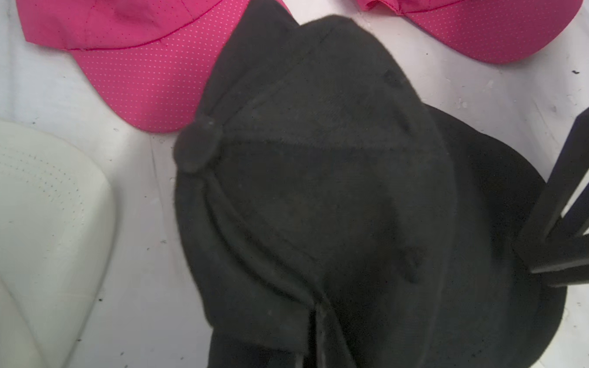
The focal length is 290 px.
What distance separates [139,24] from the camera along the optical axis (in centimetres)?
23.5

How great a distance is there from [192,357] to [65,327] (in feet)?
0.259

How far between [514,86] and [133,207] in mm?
333

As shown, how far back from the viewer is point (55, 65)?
0.849 ft

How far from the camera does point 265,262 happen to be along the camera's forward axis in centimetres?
8.4

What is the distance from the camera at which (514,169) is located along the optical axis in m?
0.210

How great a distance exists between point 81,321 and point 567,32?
0.470 m

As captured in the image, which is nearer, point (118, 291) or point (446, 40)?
point (118, 291)

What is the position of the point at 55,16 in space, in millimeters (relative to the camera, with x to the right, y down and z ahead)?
(-194, -129, 242)

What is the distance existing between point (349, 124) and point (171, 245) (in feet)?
0.557

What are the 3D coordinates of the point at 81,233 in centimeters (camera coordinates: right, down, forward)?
(-13.9, 2.9, 20.8)

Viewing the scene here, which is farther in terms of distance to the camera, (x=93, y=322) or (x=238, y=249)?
(x=93, y=322)

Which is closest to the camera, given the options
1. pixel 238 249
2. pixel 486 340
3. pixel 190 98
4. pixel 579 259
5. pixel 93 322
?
pixel 238 249

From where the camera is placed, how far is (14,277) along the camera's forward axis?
0.196m

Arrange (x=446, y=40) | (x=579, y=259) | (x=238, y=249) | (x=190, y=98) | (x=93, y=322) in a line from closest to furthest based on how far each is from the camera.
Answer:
(x=238, y=249)
(x=579, y=259)
(x=93, y=322)
(x=190, y=98)
(x=446, y=40)

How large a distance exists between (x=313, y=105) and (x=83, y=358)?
208 mm

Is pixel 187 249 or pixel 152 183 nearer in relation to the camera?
pixel 187 249

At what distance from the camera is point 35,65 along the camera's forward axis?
0.259 m

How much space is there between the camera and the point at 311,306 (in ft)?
0.270

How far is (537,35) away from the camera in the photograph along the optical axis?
0.241 m

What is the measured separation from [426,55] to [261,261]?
10.14 inches

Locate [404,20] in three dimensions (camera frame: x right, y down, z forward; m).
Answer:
(0.110, -0.153, 0.271)

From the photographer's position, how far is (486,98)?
244 mm
